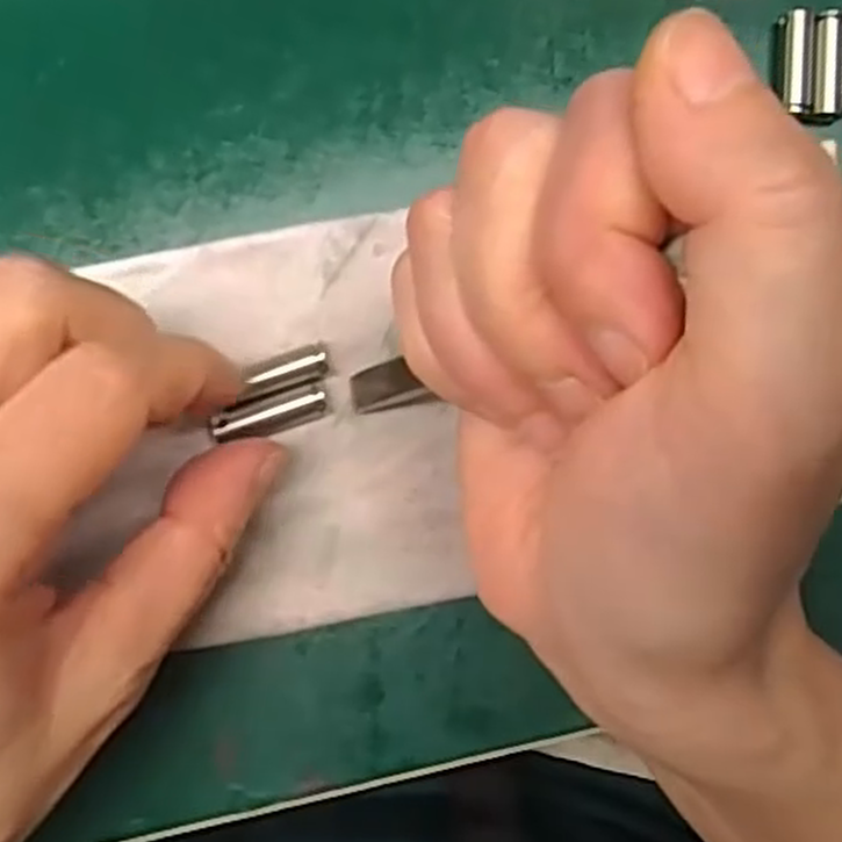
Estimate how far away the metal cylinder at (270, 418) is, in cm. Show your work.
Endpoints: (210, 434), (327, 399)
True size: about 2.6 cm
Size in the image = sqrt((327 - 210)^2 + (434 - 399)^2) = 122 px
Focal length: about 920 px
Depth = focal length * true size / size in the image = 920 * 2.6 / 122 = 19.6 cm
